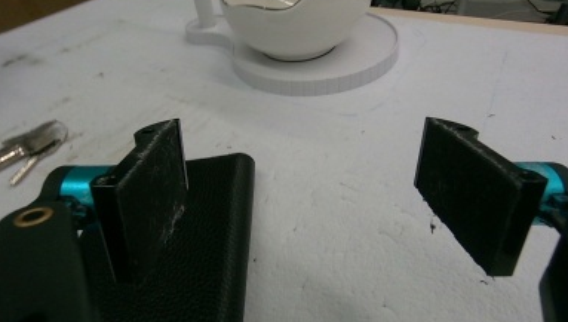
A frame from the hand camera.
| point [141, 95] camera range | 307 mm |
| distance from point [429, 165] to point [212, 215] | 107 mm |
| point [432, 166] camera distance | 103 mm |
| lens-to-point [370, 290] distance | 152 mm |
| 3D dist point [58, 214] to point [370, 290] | 132 mm |
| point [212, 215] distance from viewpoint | 167 mm |
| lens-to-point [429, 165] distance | 105 mm |
